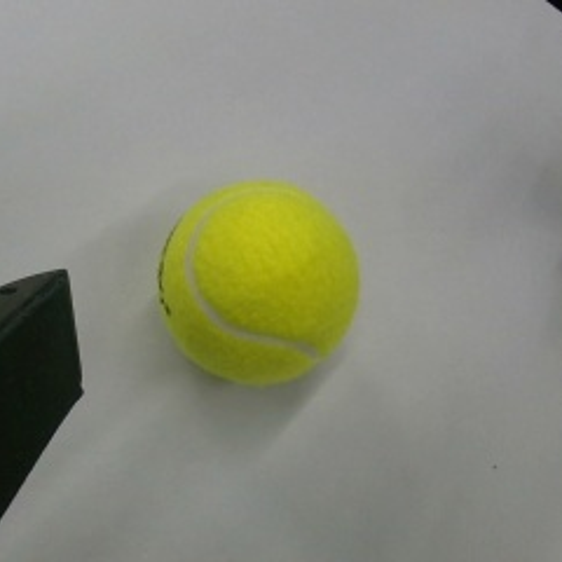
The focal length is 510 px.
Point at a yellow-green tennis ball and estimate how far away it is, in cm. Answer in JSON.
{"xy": [256, 268], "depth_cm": 13.8}
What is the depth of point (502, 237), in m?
0.265
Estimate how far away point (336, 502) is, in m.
0.180
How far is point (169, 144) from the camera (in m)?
0.228
